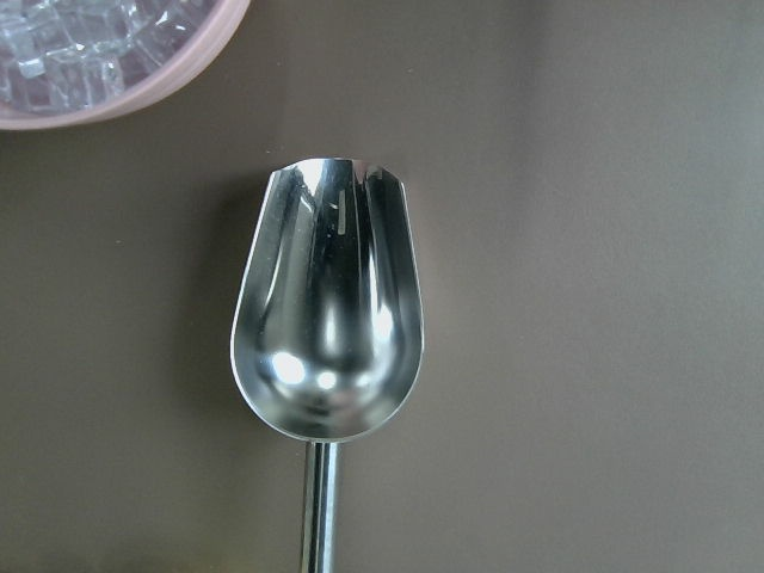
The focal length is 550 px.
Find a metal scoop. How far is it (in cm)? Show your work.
Location: (327, 343)
Opposite edges: (231, 345), (412, 383)
Span in the image = √((412 - 231)² + (383 - 345)²) = 185 px
Real span ≈ 9.4 cm
Distance from the camera = focal length · real span / span in the image = 550 · 9.4 / 185 = 27.9 cm
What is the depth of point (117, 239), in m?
0.31
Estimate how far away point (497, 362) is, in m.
0.32
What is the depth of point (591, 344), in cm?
31.8
